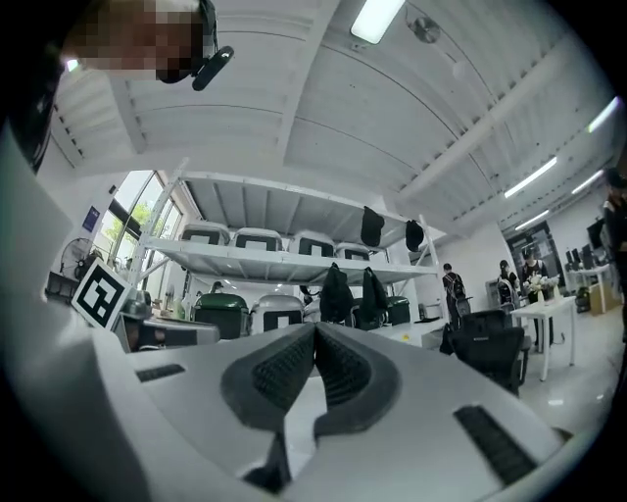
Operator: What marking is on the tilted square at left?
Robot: It has a black-and-white, QR-like marker pattern.
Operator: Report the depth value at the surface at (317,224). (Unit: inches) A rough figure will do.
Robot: 48 inches
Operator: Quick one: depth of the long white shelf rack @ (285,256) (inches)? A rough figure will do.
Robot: 26 inches
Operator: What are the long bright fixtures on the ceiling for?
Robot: They are used to light the room.
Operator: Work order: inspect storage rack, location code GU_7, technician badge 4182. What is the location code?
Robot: GU_7
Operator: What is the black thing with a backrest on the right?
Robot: An office chair.
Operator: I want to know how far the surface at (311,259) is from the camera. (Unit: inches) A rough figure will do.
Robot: 27 inches
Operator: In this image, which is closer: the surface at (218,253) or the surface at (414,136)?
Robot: The surface at (218,253)
